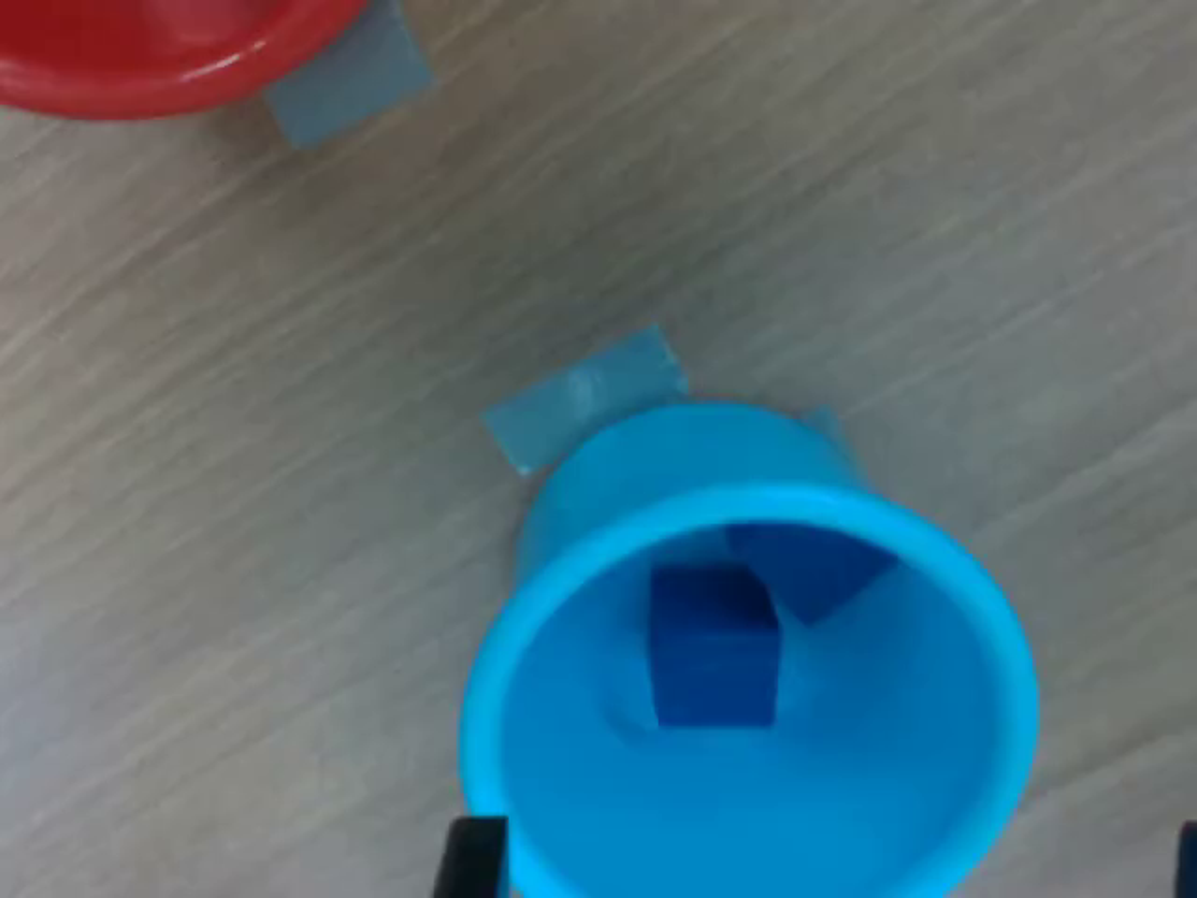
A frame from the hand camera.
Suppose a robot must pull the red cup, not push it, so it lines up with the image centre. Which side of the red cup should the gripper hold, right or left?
right

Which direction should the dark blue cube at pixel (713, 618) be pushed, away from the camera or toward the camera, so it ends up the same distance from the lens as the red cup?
toward the camera

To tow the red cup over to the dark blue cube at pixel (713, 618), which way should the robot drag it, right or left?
right

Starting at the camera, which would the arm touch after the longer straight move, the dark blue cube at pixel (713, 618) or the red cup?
the dark blue cube

